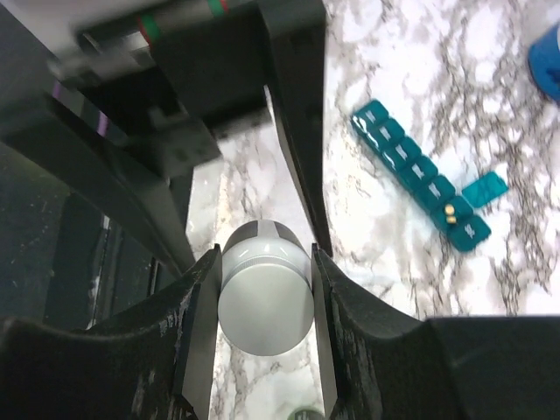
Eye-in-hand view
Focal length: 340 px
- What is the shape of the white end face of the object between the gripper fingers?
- The white end face is round.
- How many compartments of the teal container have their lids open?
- One compartment.
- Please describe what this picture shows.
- A white object is held between black gripper fingers above a marble-patterned surface, on which a teal pill organiser rests, with a blue object partly visible at the upper right.
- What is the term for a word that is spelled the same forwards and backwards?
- Such a word is called a palindrome.
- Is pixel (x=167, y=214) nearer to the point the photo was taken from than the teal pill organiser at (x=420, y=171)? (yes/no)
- Yes
